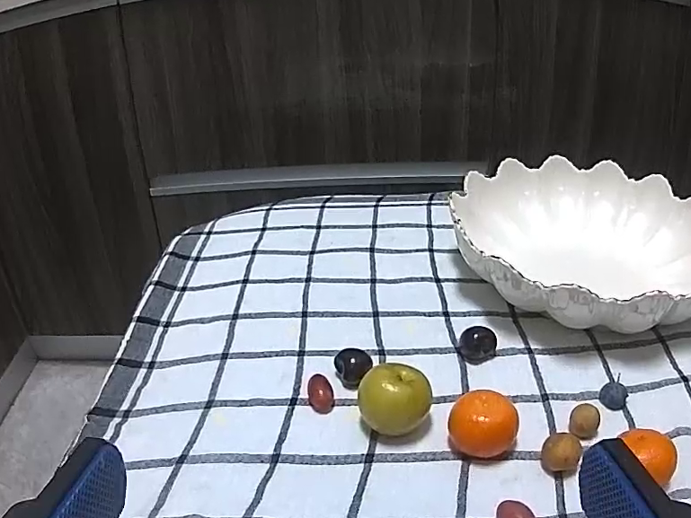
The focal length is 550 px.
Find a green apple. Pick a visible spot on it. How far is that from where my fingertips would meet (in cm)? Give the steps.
Where the fingertips would meet: at (350, 429), depth ≈ 13.1 cm
Green apple: at (395, 398), depth ≈ 33.9 cm
Ahead = object depth - fingertip depth = 33.9 - 13.1 = 20.8 cm
Right of the fingertips ≈ 2.8 cm
Down from the fingertips ≈ 3.5 cm
Straight-line distance = sqrt(ahead^2 + right^2 + down^2) = sqrt(20.8^2 + 2.8^2 + 3.5^2) = 21.3 cm
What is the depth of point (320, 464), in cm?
34.0
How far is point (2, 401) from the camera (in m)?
0.978
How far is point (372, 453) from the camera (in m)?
0.347
